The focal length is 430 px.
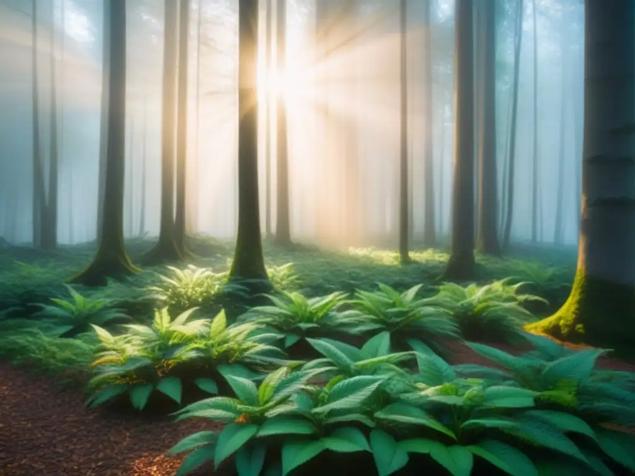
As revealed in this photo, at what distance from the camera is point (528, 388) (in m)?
3.51

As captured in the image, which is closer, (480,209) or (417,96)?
(480,209)

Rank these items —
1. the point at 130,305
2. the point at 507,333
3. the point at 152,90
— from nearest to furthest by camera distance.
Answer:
the point at 507,333 < the point at 130,305 < the point at 152,90

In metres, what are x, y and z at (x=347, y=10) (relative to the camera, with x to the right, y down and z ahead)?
(1.45, -10.94, 20.73)

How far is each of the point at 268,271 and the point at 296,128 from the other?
23911mm

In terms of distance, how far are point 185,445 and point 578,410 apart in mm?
2804

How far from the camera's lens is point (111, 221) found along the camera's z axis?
37.1 ft

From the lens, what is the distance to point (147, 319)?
25.0 feet

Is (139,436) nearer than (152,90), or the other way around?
(139,436)

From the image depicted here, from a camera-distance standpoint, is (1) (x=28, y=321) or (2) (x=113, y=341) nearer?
(2) (x=113, y=341)

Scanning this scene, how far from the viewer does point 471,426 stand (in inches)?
112

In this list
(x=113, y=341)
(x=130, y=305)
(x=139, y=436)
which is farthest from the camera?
(x=130, y=305)

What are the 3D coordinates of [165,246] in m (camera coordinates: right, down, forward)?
(-5.21, 0.31, 14.74)

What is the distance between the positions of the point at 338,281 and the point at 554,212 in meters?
70.0

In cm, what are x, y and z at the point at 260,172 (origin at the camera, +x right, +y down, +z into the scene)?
(-675, -778, 5122)

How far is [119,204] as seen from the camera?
11375 millimetres

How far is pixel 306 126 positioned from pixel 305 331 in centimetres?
2708

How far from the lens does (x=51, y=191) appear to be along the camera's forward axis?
2278 cm

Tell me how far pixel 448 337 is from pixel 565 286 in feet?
16.4

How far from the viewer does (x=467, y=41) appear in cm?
1194

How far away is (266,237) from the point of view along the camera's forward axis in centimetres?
2422

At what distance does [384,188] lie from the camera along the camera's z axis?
133ft

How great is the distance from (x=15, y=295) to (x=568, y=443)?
1007 centimetres
